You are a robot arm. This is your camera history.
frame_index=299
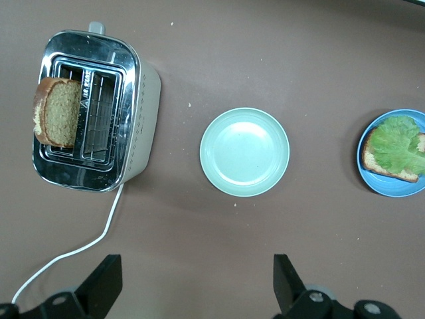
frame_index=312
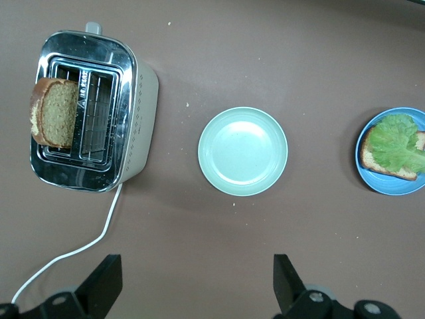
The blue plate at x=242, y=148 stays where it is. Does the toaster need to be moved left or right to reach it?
right
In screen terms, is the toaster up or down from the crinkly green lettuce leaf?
up
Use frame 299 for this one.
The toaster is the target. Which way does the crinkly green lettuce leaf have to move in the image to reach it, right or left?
left
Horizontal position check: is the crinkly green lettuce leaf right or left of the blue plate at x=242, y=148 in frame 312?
right
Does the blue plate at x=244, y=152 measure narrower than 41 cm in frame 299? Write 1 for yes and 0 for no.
1
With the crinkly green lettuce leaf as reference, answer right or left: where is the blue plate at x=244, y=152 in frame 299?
left
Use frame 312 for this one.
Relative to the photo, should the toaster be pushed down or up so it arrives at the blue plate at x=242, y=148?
down
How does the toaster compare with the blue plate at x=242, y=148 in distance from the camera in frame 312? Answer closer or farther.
closer
